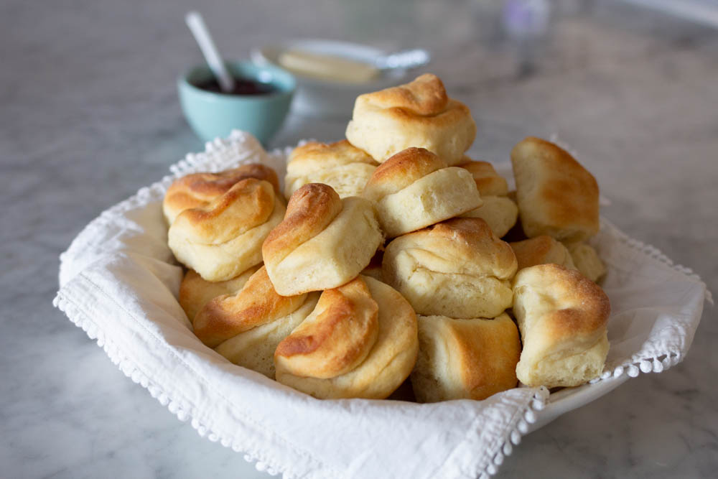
- How wide should I open the fingers to get around the dinner roll near (352, 343)? A rough figure will do. Reply in plain English.
- The span of the dinner roll near (352, 343) from edge to edge is 8 centimetres.
- Tell which of the stack of bread rolls near (396, 258) and the teal ceramic bowl near (236, 107) is physically bigger. Reply in plain English.
- Taking the teal ceramic bowl near (236, 107) and the stack of bread rolls near (396, 258) at their real sizes, the bigger is the stack of bread rolls.
- How much distance separates the camera from the dinner roll near (352, 343)? A rough figure will do. Reply in plain English.
- In camera coordinates, the dinner roll near (352, 343) has a depth of 54 centimetres.
- Which of the stack of bread rolls near (396, 258) and the teal ceramic bowl near (236, 107) is at the greater distance from the camera? Reply in plain English.
- Between the stack of bread rolls near (396, 258) and the teal ceramic bowl near (236, 107), the object deeper in the scene is the teal ceramic bowl.
